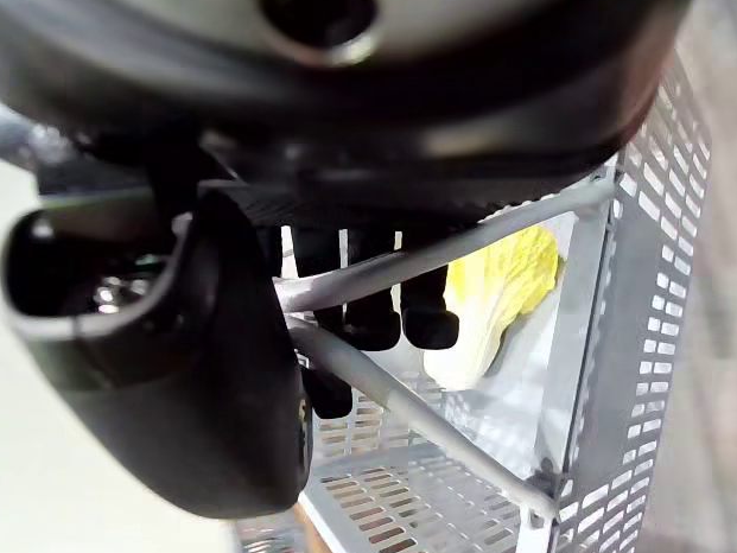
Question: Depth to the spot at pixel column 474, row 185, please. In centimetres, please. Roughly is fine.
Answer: Around 6 centimetres.

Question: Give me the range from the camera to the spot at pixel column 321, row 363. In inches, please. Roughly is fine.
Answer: Around 4 inches.

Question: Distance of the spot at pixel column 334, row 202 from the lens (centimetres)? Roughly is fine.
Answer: Around 6 centimetres.

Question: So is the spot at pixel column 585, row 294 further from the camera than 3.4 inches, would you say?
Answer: Yes.

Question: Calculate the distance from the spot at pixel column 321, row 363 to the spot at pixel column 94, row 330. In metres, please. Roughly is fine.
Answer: Around 0.06 metres.

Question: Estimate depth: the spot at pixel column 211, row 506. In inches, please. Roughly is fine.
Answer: Around 3 inches.

